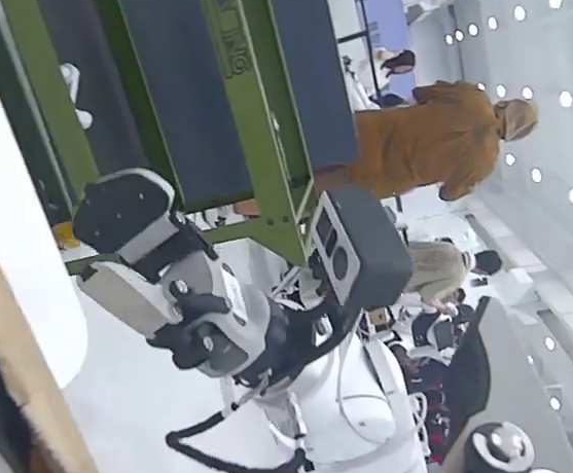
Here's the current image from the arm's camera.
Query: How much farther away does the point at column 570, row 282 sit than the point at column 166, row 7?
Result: ~4919 mm
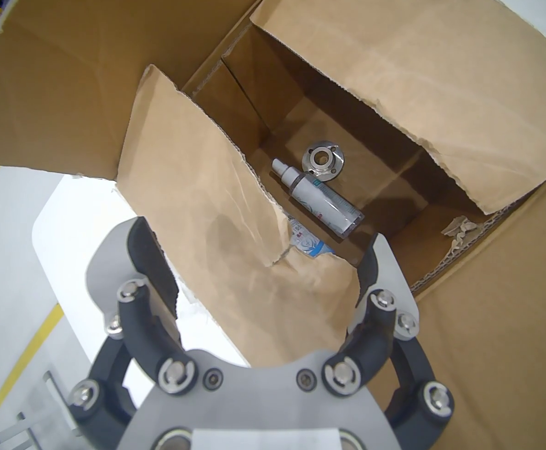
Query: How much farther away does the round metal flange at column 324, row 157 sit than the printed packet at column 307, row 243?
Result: ~53 mm
